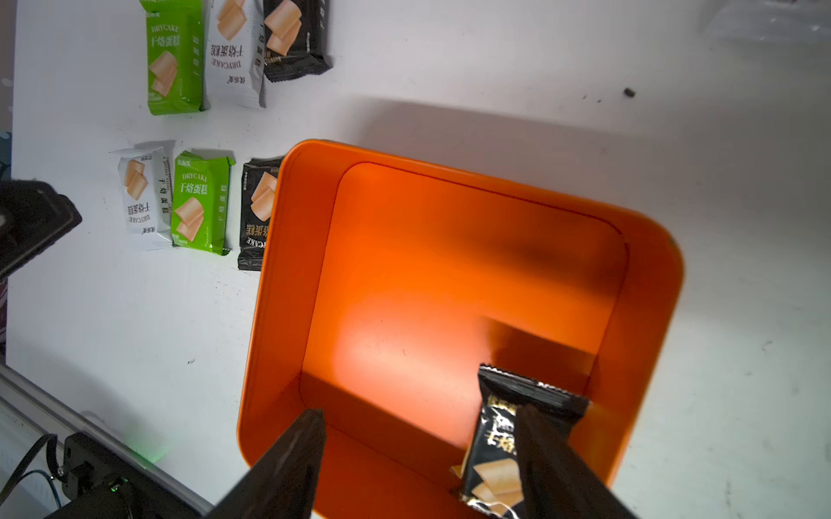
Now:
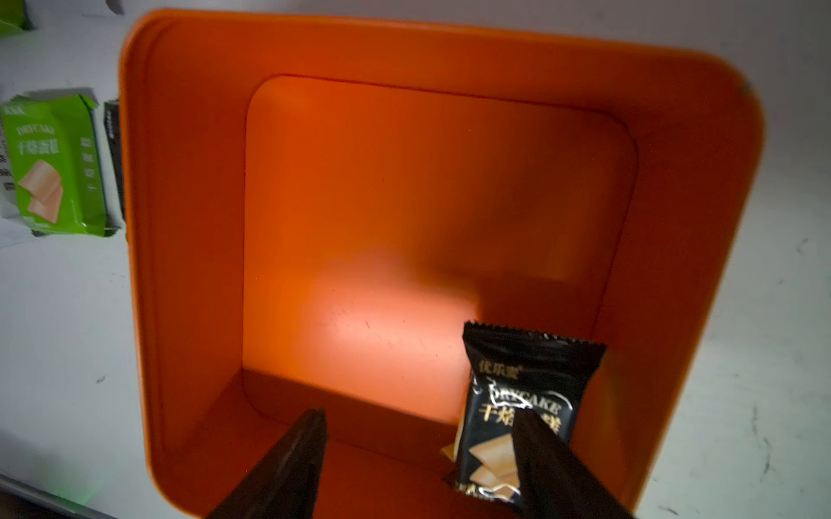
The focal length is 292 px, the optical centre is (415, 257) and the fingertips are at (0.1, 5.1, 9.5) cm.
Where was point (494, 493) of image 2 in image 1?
[490, 509]
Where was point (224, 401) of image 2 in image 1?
[285, 394]
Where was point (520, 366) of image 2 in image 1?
[519, 405]
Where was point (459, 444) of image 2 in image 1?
[466, 463]
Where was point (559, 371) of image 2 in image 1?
[551, 414]
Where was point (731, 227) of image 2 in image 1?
[669, 327]
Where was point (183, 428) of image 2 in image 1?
[260, 408]
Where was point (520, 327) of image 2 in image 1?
[523, 375]
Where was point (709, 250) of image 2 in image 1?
[658, 340]
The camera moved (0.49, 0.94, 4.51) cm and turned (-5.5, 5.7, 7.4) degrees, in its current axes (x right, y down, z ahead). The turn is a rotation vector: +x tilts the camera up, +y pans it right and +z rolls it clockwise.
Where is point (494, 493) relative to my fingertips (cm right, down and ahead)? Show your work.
Match in image 1: (490, 509)
Lens distortion: small, but non-square pixels can throw off triangulation
Depth by eye ≈ 13.0 cm
Right of the camera ≈ 3.5 cm
Down from the camera ≈ 9.9 cm
Offset = (right, down, depth) - fingertips = (3.5, 9.9, 13.0) - (0.1, 5.1, 9.5) = (3.4, 4.8, 3.5) cm
Between the fingers? no
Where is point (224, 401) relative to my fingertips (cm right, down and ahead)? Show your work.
Match in image 1: (285, 394)
Lens distortion: small
Without the rotation = (285, 394) rotated by (5.5, -5.7, -7.4) degrees = (273, 384)
Disparity in x = 273 - 224 = 49 px
Pixels from centre = 273 - 415 = -142 px
Depth = (focal length * move right - pixels from centre * move ahead) / disparity = (292 * 0.49 - (-142) * 4.51) / 49 = (143.08 - (-640.42)) / 49 = 783.5 / 49 = 16.0 cm
Right of the camera ≈ -10.6 cm
Down from the camera ≈ 7.4 cm
Offset = (right, down, depth) - fingertips = (-10.6, 7.4, 16.0) - (0.1, 5.1, 9.5) = (-10.7, 2.3, 6.5) cm
Between the fingers? no
